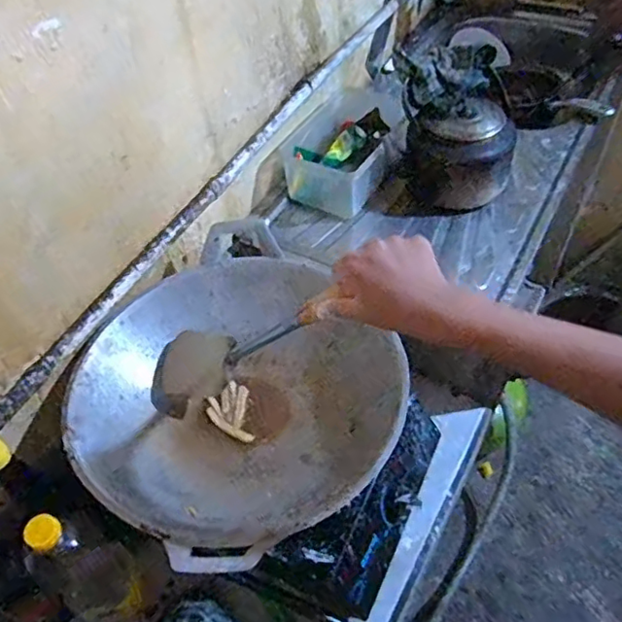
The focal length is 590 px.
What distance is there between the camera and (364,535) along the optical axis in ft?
2.346

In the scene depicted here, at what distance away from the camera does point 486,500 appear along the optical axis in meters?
1.427

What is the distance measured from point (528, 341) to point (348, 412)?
1.152 feet

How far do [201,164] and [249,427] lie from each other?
37.6 centimetres

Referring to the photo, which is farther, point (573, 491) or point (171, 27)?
point (573, 491)

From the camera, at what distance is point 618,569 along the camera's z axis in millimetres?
1339

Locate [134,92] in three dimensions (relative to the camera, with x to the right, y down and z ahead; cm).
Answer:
(-20.8, -25.7, 69.6)

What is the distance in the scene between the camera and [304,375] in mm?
799

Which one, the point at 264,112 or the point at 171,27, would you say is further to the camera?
the point at 264,112

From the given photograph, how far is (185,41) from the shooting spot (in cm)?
74.1

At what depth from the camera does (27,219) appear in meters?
0.627

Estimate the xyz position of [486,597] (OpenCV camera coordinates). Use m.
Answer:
(0.394, 0.643, 1.326)

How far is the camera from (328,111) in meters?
1.062

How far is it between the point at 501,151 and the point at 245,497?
2.122 feet

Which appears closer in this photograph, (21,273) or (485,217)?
(21,273)

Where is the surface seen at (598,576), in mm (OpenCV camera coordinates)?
(654, 606, 1344)

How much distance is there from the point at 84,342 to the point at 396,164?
0.558 meters

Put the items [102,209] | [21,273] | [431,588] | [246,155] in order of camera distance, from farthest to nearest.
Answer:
1. [431,588]
2. [246,155]
3. [102,209]
4. [21,273]

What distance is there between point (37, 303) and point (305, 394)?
1.132ft

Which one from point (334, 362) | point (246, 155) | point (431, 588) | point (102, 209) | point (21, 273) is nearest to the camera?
point (21, 273)

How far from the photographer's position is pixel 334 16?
1.042m

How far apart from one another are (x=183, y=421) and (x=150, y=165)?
1.089 ft

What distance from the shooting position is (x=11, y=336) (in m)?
0.652
